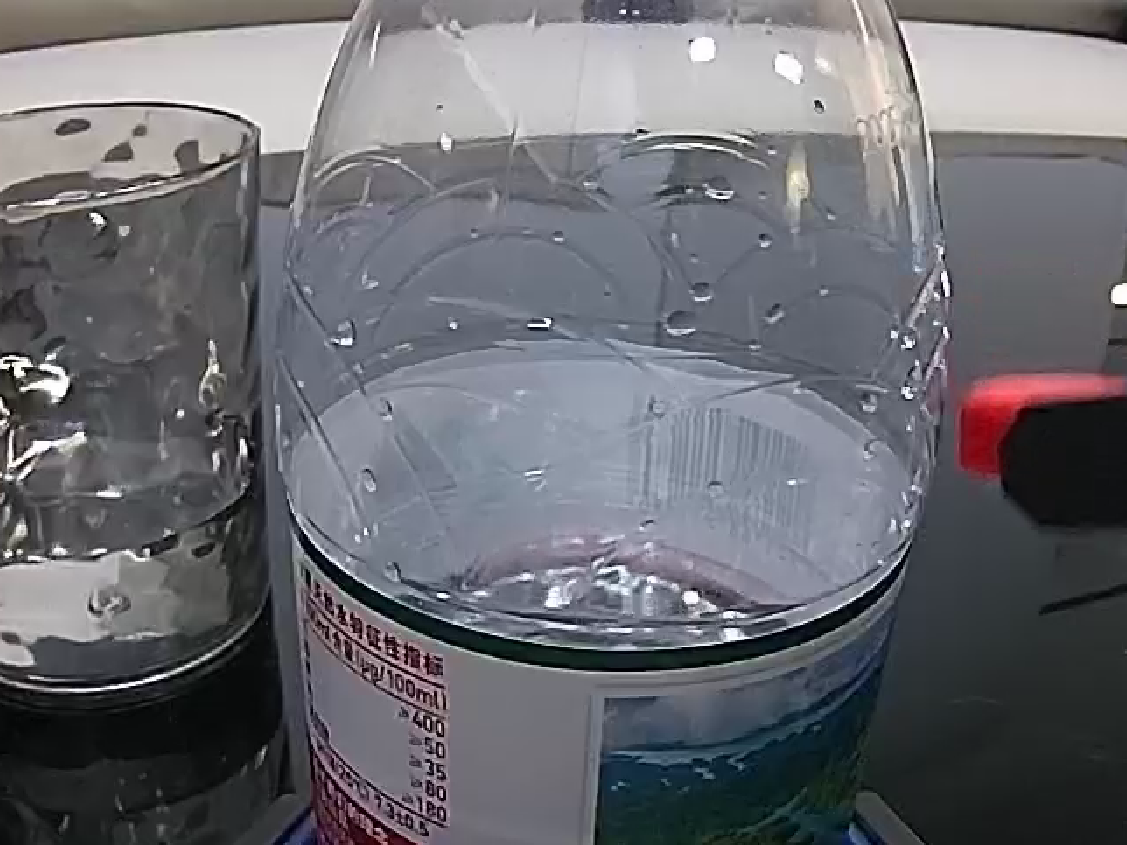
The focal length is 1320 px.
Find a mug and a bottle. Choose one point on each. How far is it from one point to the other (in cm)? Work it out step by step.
Mug: pixel (56, 270), depth ≈ 20.0 cm
Bottle: pixel (611, 317), depth ≈ 9.2 cm
Difference across the image ≈ 9.3 cm
Depth difference = 20.0 − 9.2 = 10.8 cm
Total distance = √(difference across the image² + depth difference²) = √(9.3² + 10.8²) = 14.3 cm
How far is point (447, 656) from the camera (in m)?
0.102
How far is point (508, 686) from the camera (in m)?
0.102
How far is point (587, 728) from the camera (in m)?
0.102
